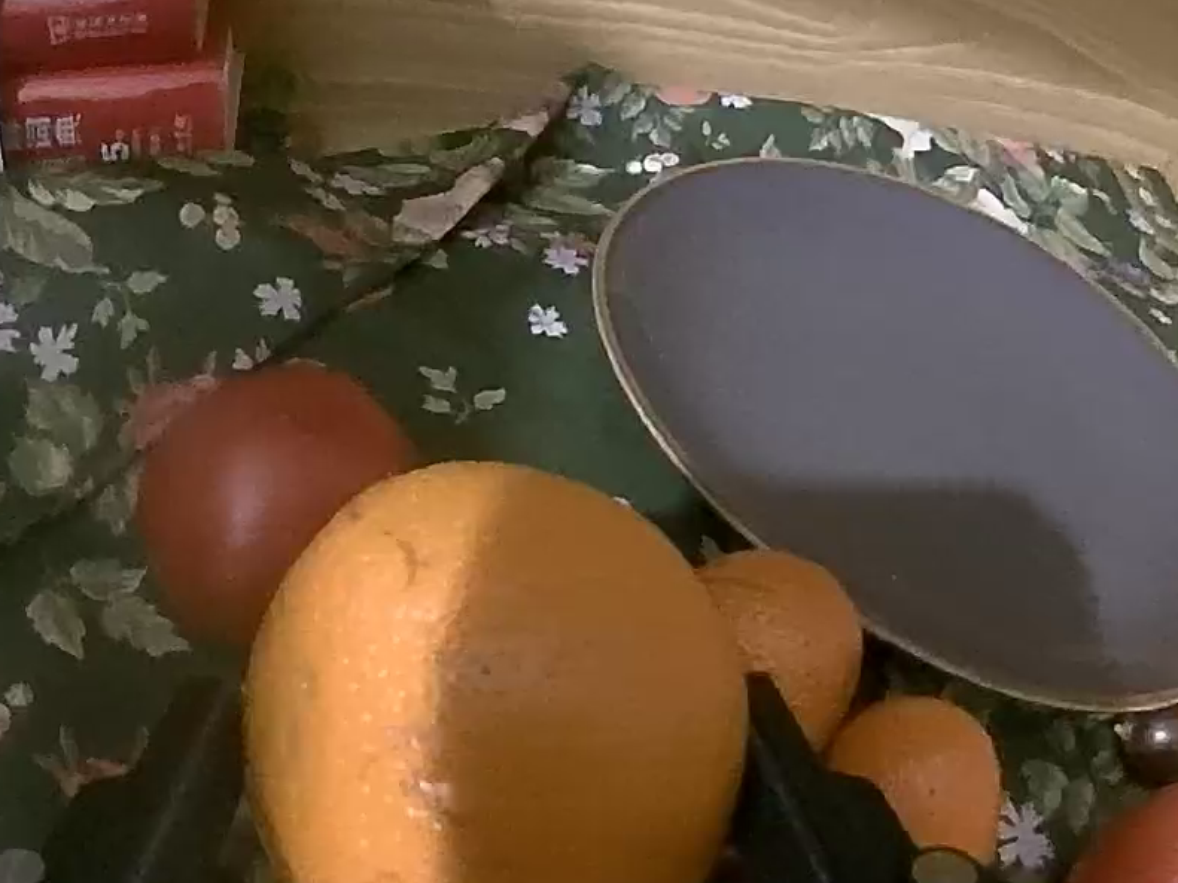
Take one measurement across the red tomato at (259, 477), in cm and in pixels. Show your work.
True size ≈ 4.6 cm
Opposite edges: (159, 587), (350, 378)
Apparent size = √((350 − 159)² + (587 − 378)²) = 283 px
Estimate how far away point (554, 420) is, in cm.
20.0
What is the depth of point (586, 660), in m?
0.09
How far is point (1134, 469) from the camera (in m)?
0.21
